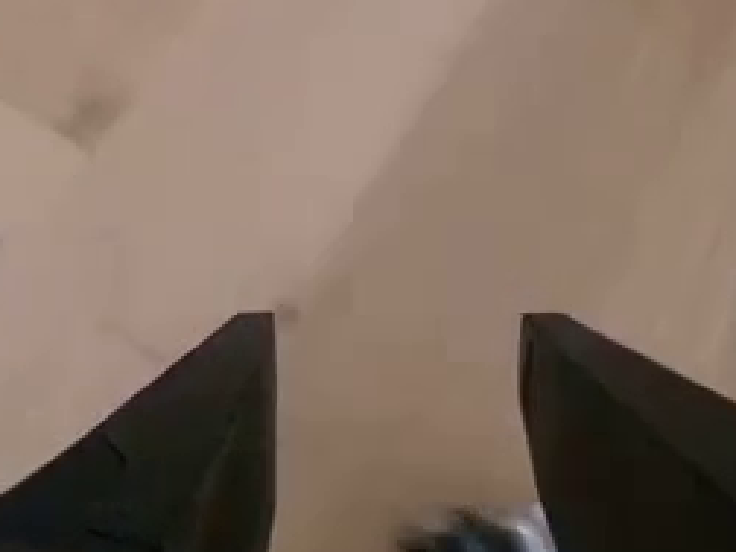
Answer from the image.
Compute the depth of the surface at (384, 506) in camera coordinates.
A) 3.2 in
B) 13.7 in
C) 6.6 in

C) 6.6 in

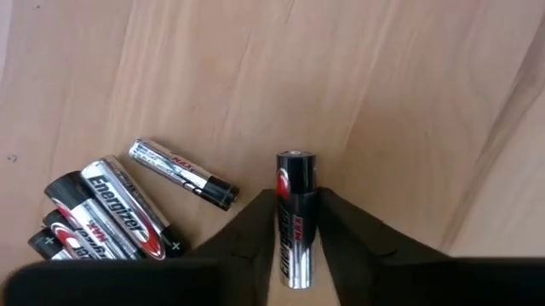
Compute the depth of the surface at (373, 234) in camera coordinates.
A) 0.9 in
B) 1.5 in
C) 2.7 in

C) 2.7 in

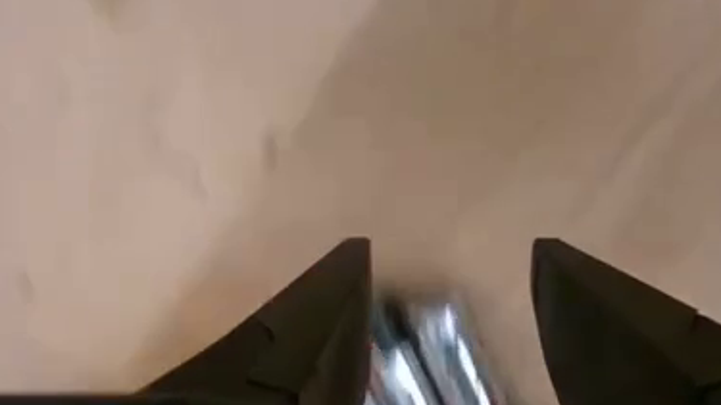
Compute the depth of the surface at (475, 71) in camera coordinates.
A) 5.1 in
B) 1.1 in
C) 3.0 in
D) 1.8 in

A) 5.1 in

